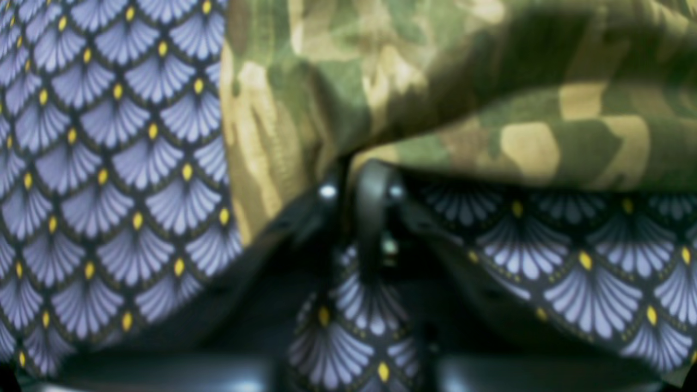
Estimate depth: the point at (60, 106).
16.2 cm
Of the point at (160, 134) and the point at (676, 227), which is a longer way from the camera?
the point at (160, 134)
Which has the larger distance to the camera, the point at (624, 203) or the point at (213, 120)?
the point at (213, 120)
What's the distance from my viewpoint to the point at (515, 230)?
12.6 cm
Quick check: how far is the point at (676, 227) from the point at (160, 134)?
23.9 cm
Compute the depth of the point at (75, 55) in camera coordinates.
17.0 cm
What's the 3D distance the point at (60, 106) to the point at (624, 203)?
28.6 cm
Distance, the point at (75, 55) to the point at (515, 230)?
25.7 cm
